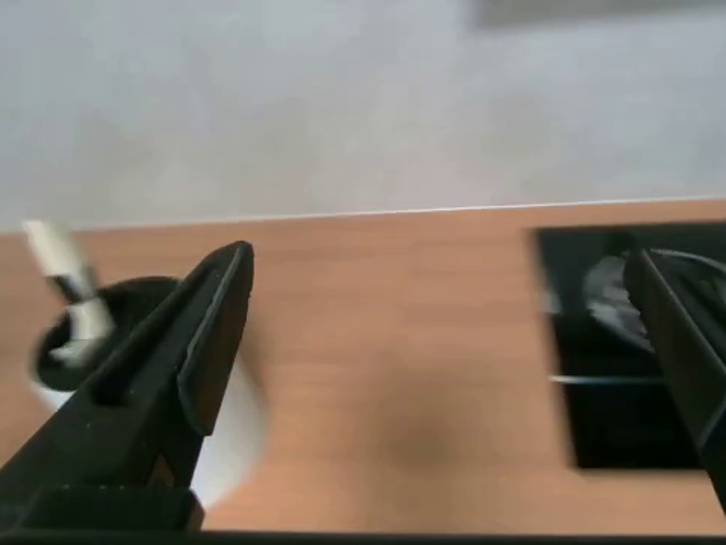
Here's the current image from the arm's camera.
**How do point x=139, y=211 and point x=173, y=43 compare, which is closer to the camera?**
point x=173, y=43

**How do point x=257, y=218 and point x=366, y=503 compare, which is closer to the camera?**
point x=366, y=503

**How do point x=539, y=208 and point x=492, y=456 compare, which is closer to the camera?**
point x=492, y=456

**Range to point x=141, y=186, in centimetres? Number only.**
95.9

